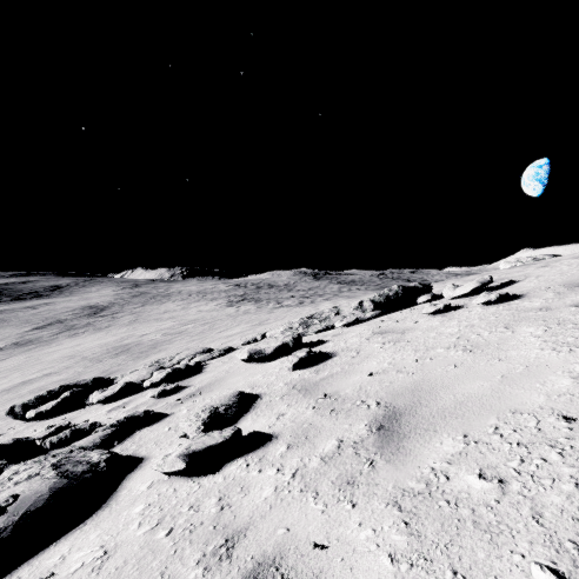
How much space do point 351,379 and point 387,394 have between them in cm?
84

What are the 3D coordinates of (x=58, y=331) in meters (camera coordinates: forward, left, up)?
(36.75, 21.59, -3.98)

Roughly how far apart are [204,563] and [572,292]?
5.19m

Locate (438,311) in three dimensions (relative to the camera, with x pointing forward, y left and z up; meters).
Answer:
(6.54, -2.66, -0.40)

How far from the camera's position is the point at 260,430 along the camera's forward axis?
3522 mm

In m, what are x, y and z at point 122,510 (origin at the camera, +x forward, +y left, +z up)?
(2.85, 1.21, -1.62)

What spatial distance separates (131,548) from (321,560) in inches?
50.8

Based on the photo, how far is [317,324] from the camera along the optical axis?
28.5 ft

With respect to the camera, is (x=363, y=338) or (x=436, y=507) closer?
(x=436, y=507)

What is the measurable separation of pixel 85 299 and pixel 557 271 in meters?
76.0

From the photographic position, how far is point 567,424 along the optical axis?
1975mm

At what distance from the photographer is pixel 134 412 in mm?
5307

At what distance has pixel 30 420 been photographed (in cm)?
868

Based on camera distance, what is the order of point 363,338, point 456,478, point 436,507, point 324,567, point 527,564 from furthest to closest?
1. point 363,338
2. point 456,478
3. point 436,507
4. point 324,567
5. point 527,564

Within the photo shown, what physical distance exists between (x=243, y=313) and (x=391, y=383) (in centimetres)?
2667

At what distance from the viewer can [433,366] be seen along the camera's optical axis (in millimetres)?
3617

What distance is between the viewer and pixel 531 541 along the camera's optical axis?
1368 mm

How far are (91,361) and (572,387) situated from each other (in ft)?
65.9

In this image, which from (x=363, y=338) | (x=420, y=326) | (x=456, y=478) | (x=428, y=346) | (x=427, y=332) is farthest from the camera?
(x=363, y=338)

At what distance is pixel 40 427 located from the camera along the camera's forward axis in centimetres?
752

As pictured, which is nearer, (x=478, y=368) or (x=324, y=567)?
(x=324, y=567)

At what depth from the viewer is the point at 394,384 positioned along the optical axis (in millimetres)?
3510
